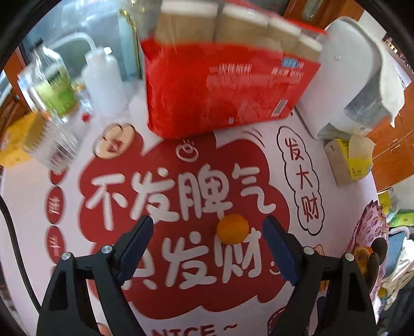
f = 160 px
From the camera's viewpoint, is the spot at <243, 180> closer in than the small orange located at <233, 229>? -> No.
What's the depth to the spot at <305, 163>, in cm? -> 27.4
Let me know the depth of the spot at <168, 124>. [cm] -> 20.7
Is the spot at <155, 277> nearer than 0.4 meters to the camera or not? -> Yes.
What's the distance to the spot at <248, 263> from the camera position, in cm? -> 19.4
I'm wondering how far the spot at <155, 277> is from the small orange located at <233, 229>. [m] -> 0.121
